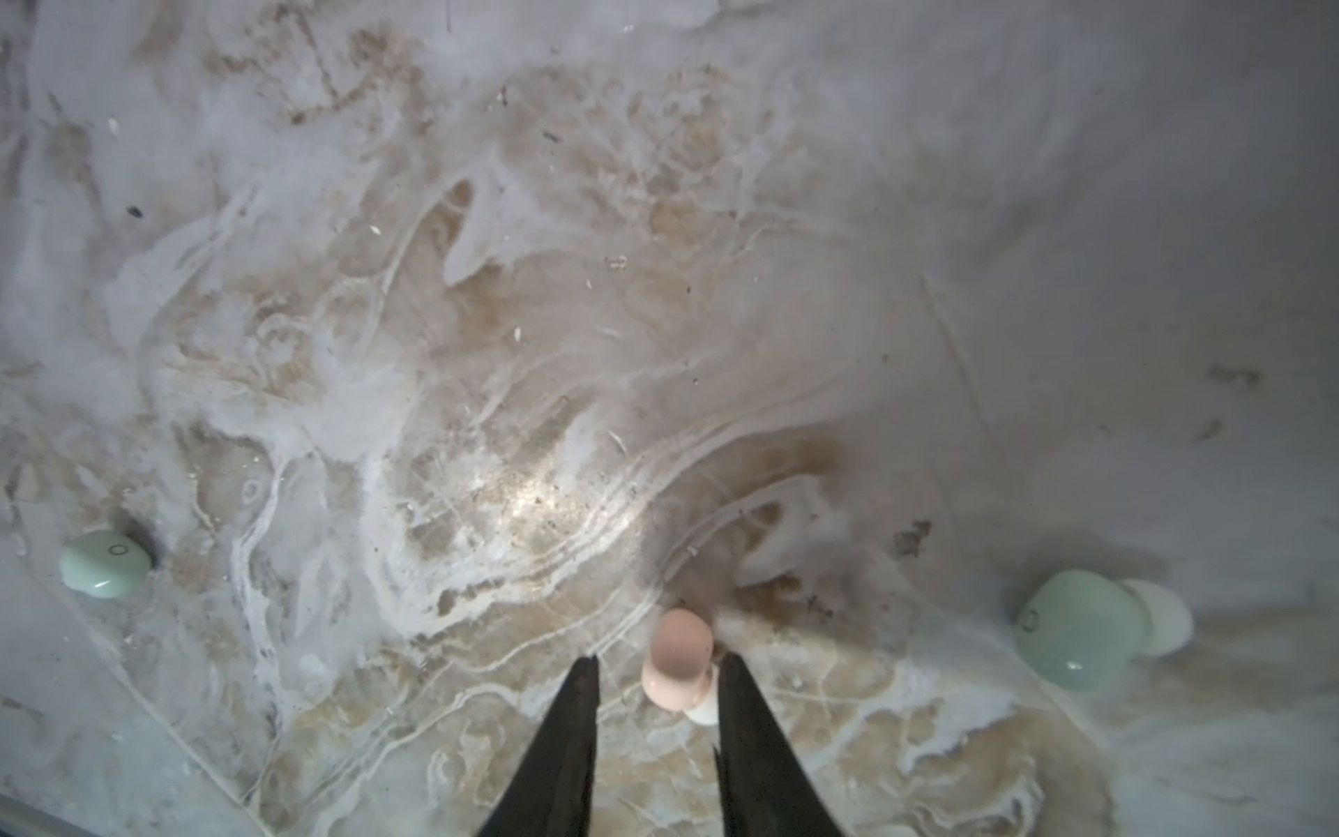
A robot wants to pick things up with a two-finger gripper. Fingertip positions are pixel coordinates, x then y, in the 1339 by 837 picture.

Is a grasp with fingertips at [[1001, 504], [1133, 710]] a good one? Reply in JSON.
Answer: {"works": true}

